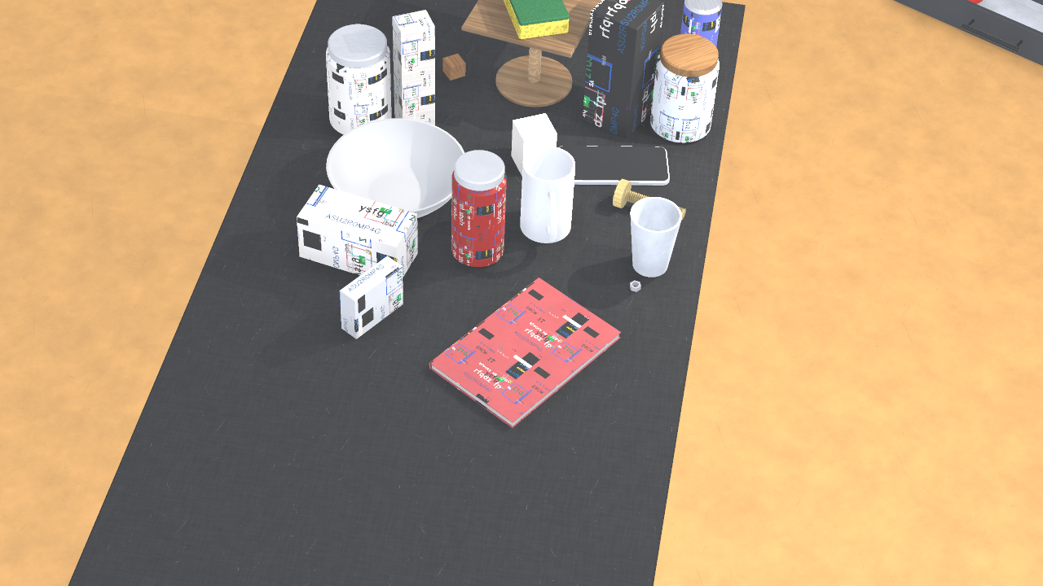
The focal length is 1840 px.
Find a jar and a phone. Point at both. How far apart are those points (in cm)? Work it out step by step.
Jar: pixel (478, 208), depth: about 230.1 cm
Phone: pixel (619, 164), depth: about 251.7 cm
Offset across the image: about 20.1 cm
Depth offset = 251.7 - 230.1 = 21.6 cm
Distance = sqrt(offset across the image^2 + depth offset^2) = sqrt(20.1^2 + 21.6^2) = 29.5 cm
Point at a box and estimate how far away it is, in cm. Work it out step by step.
Pixel: (622, 63)
Edge pixels: (586, 63), (655, 71)
Size in pixels = sqrt((655 - 586)^2 + (71 - 63)^2) = 69 px
True size: about 9.7 cm
Depth = focal length * true size / size in pixels = 1840 * 9.7 / 69 = 258.7 cm
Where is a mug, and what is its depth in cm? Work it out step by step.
Pixel: (547, 194)
Edge pixels: (545, 243), (549, 147)
Size in pixels = sqrt((549 - 545)^2 + (243 - 147)^2) = 96 px
True size: about 12.6 cm
Depth = focal length * true size / size in pixels = 1840 * 12.6 / 96 = 241.5 cm
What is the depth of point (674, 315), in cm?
233.7
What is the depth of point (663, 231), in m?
2.312
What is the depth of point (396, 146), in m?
2.508
